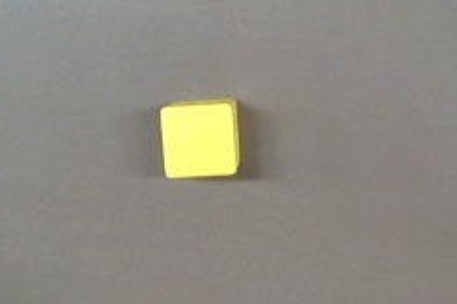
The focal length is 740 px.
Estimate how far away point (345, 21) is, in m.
0.533
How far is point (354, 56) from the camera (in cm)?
53.7
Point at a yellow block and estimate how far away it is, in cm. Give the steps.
Position in the image: (201, 146)
Edges: (198, 102), (202, 177)
Apparent size = √((202 − 198)² + (177 − 102)²) = 75 px
True size ≈ 5.1 cm
Distance = focal length × true size ÷ apparent size = 740 × 5.1 ÷ 75 = 50.3 cm
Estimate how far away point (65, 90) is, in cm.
55.9
